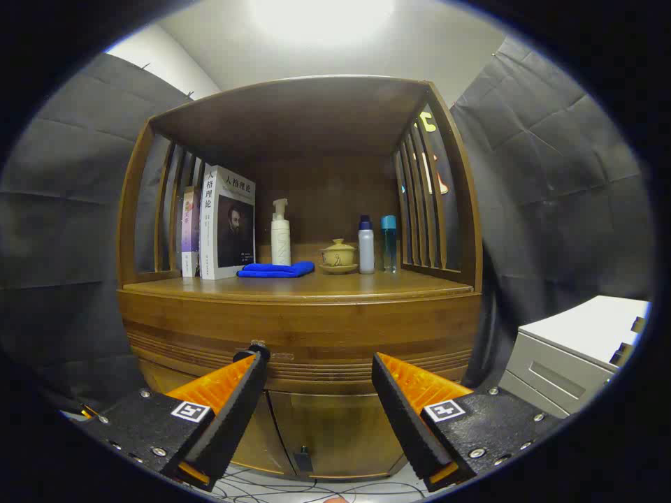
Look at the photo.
depth from camera for the spot at 310,128
The camera's distance to the spot at 310,128 comes out to 45.0 centimetres.
Depth of the pump bottle at pixel 280,234 from the viewer?
Measured from the camera, the pump bottle at pixel 280,234 is 51.7 centimetres away.
Looking at this photo, what's the depth of the lidded cup at pixel 338,256?
The estimated depth of the lidded cup at pixel 338,256 from the camera is 48.8 centimetres.
Please report the distance between the lens and the blue cloth at pixel 275,270.
The depth of the blue cloth at pixel 275,270 is 46.1 centimetres.
What's farther from the viewpoint: the spot at 239,248 or the spot at 220,178?
Between the spot at 239,248 and the spot at 220,178, the greater distance from the camera belongs to the spot at 239,248.
So how far is the lidded cup at pixel 338,256 from the blue cloth at pixel 275,270?
The estimated distance from the blue cloth at pixel 275,270 to the lidded cup at pixel 338,256 is 13.7 centimetres.
